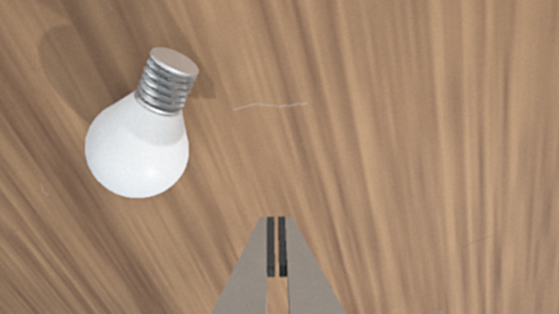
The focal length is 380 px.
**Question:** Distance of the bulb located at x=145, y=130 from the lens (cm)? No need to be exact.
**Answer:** The depth is 10 cm.

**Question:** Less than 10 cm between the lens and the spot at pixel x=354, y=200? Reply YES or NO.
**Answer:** NO.

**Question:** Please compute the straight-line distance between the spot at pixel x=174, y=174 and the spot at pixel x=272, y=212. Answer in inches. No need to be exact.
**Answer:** They're about 2 in apart.

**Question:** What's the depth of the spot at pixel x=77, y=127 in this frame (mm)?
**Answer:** It's 133 mm away.

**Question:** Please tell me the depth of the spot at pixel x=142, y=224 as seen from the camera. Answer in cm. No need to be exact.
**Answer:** Estimated at 15 cm.

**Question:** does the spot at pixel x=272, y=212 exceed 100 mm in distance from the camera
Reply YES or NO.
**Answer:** YES.

